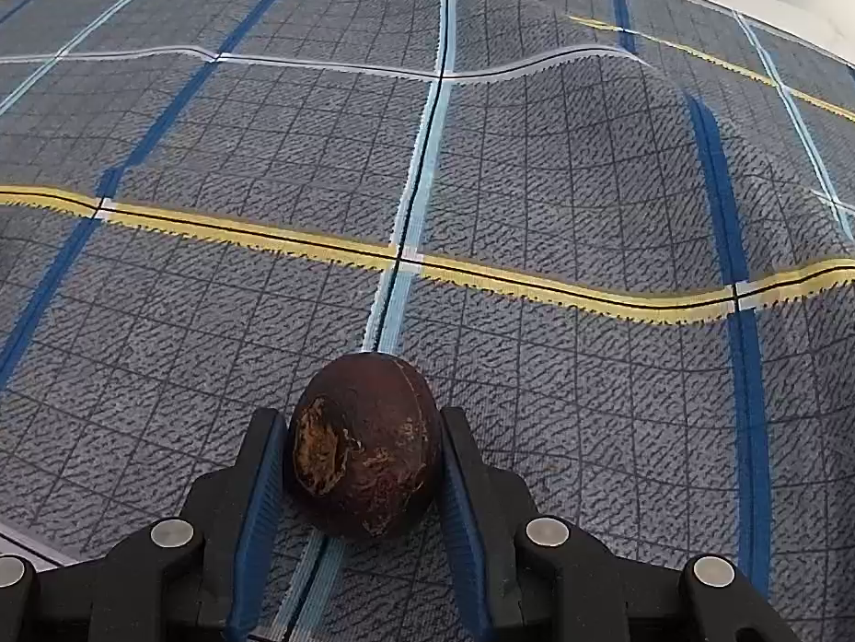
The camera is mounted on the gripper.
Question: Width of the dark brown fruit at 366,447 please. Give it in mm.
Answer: 29

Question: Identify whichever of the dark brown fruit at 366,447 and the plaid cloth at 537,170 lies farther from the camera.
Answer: plaid cloth

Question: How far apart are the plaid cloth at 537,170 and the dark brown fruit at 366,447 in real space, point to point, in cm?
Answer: 12.9

